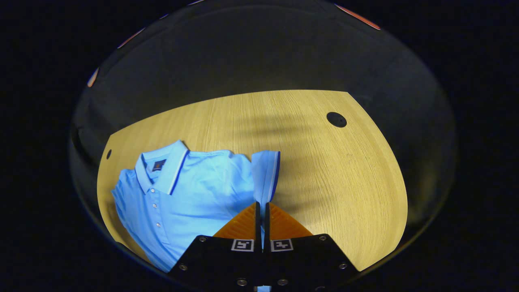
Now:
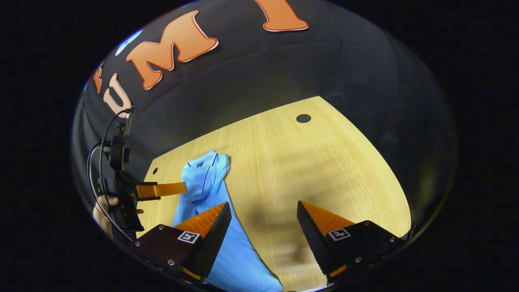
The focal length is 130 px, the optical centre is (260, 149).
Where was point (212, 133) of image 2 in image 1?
[185, 108]
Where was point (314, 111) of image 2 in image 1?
[347, 113]
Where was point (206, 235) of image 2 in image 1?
on the gripper
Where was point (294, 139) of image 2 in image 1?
[330, 154]
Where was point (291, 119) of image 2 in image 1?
[320, 115]
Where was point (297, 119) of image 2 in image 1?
[328, 118]
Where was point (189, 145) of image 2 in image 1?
[150, 122]
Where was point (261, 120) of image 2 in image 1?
[270, 103]
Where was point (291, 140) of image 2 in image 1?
[325, 153]
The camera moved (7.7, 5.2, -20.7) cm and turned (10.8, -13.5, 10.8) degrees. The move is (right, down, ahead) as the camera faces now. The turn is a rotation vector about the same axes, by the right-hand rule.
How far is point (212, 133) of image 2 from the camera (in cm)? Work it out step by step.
Same point in image 1: (185, 108)
Lens distortion: too large to triangulate
Depth: about 61.2 cm
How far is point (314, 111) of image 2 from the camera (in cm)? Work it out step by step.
Same point in image 1: (347, 113)
Lens distortion: too large to triangulate
Depth: about 46.2 cm
